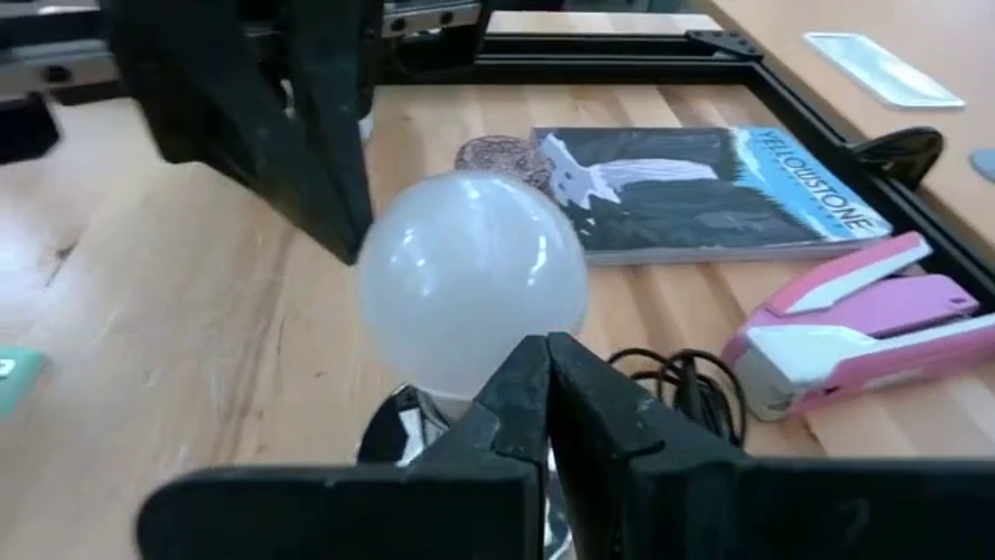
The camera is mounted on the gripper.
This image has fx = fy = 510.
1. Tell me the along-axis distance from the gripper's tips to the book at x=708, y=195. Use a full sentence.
Counting only the direction the gripper points, the book at x=708, y=195 is ahead of the jaw tips by 253 millimetres.
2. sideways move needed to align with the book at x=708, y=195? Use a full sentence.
Lining my fingers up with the book at x=708, y=195 takes a sideways move of 135 millimetres to the right.
